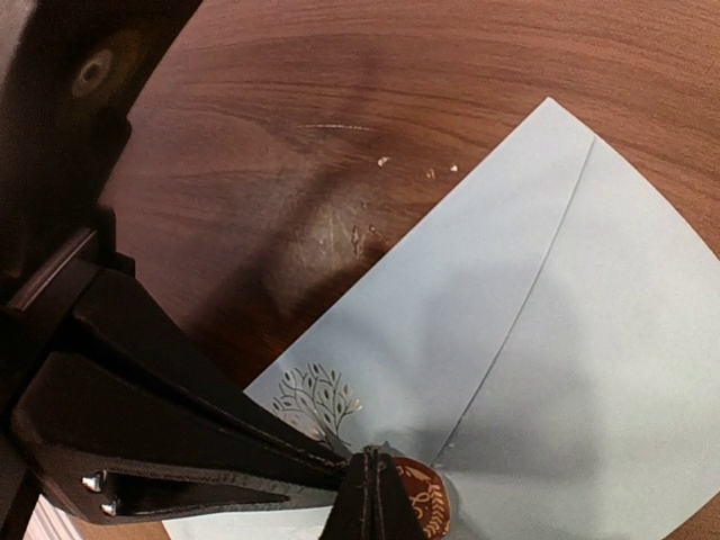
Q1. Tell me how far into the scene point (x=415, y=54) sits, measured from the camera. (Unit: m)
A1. 0.112 meters

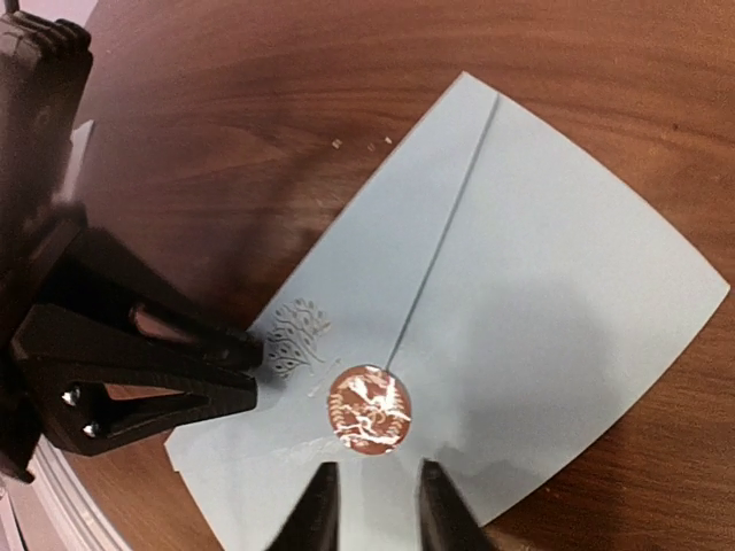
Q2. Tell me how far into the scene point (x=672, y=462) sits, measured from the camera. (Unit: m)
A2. 0.079 meters

